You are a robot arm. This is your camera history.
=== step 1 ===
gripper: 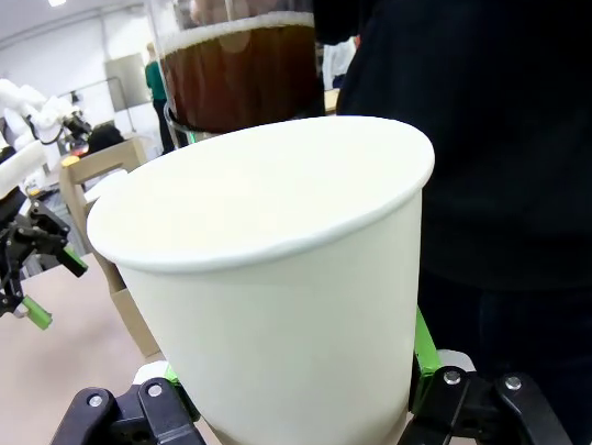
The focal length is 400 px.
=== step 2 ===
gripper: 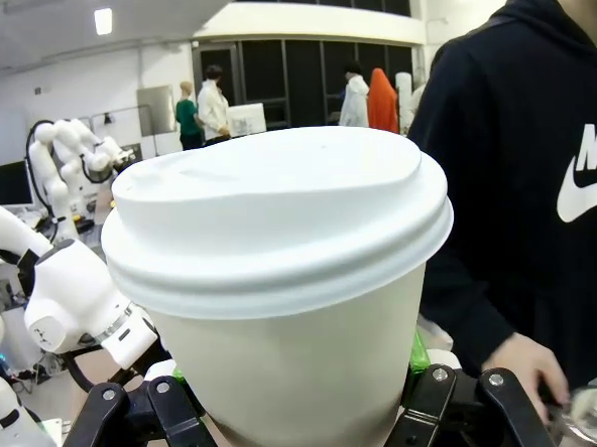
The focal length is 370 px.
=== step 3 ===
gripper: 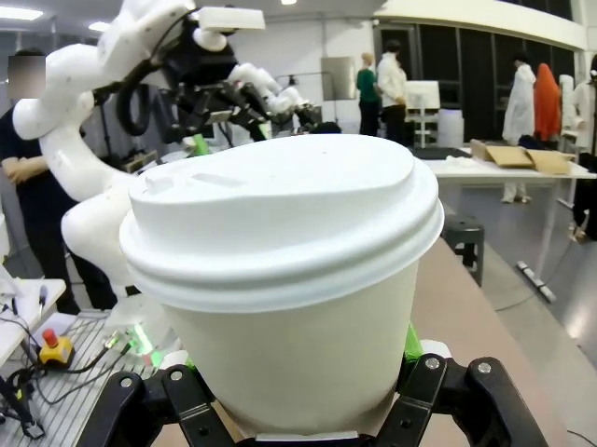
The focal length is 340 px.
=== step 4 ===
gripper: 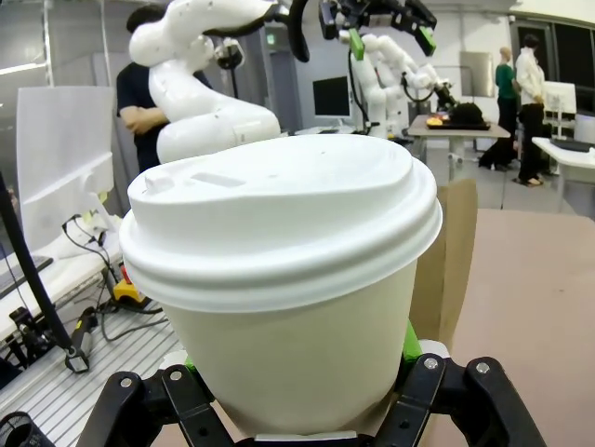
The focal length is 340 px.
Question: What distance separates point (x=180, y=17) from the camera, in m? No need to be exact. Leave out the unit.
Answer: 0.6

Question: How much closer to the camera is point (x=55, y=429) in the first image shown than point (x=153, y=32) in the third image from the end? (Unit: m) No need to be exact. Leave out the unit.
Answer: 4.5

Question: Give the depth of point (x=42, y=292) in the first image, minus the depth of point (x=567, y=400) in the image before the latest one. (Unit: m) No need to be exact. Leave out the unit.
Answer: -0.5

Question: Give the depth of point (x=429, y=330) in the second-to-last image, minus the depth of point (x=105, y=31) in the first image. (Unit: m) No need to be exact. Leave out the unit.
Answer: -4.7

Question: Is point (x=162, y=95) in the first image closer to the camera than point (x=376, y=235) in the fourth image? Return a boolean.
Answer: false

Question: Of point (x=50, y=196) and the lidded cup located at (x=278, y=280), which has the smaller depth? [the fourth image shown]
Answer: lidded cup located at (x=278, y=280)

